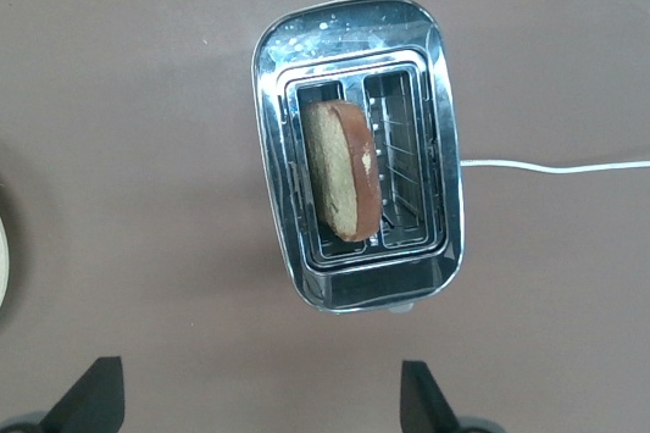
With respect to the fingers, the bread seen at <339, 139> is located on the right.
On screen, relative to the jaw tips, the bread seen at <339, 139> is higher.
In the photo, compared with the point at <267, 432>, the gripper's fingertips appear higher.
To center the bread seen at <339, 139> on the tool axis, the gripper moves 41 millimetres to the right and 82 millimetres up.
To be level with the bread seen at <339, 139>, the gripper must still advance 172 millimetres.
